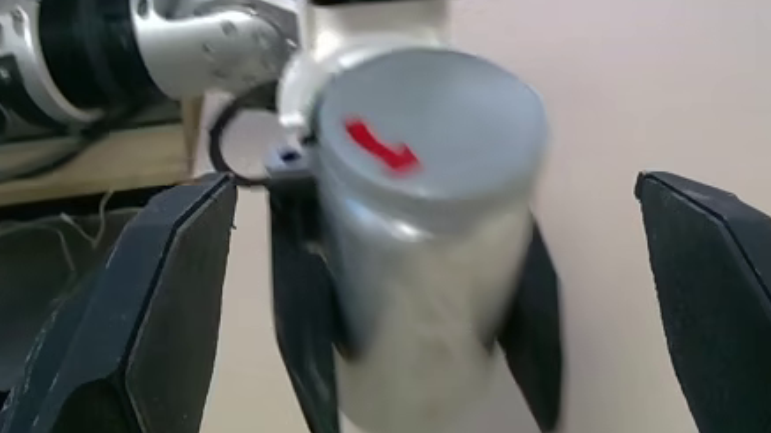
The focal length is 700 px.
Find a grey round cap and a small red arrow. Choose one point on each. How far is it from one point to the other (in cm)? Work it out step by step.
Grey round cap: at (420, 126), depth ≈ 15.0 cm
Small red arrow: at (401, 161), depth ≈ 14.3 cm
Offset in the image plane ≈ 0.9 cm
Depth offset = 15.0 − 14.3 = 0.7 cm
Total distance = √(offset in the image plane² + depth offset²) = √(0.9² + 0.7²) = 1.1 cm
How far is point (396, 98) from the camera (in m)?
0.158
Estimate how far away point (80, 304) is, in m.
0.088
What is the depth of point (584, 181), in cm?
40.4
